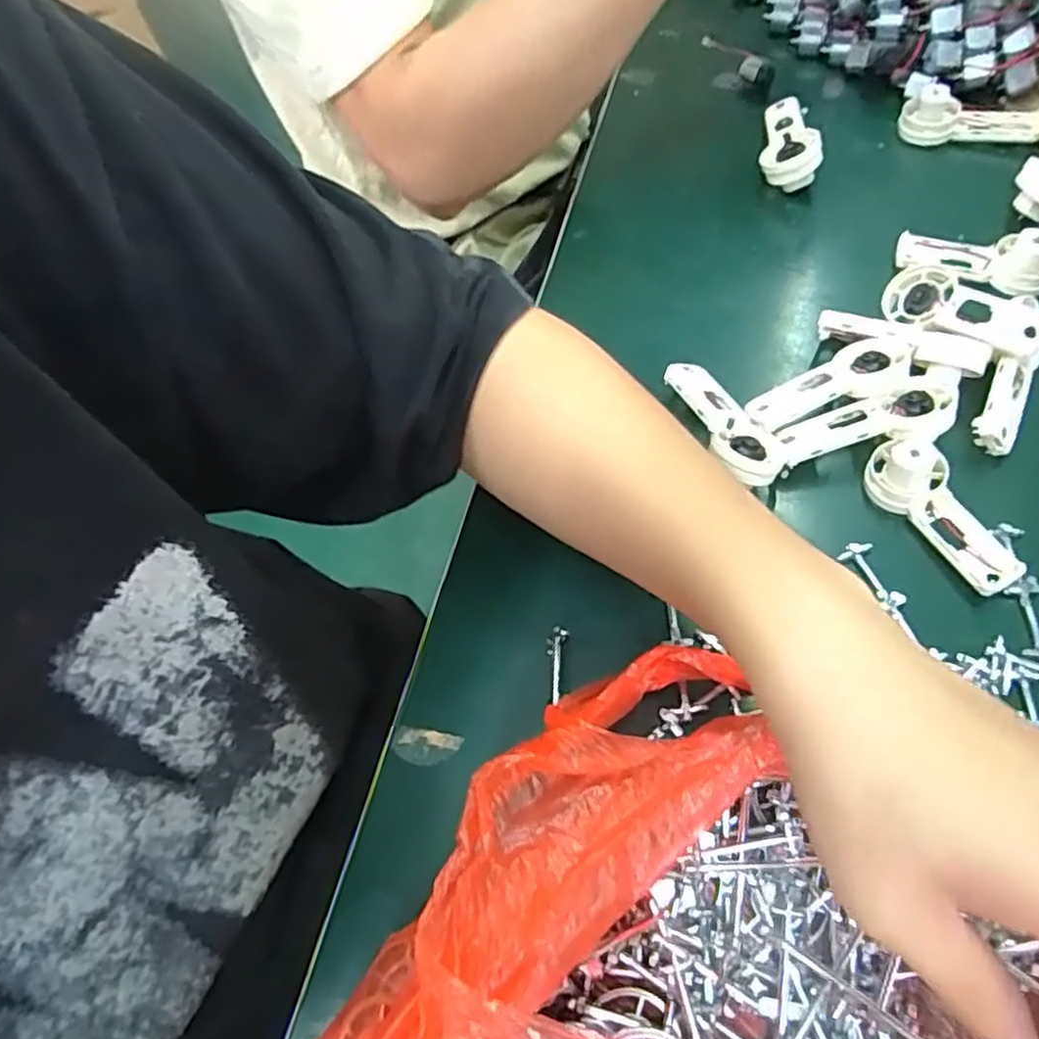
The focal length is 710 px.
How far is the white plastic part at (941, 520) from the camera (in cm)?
35.3
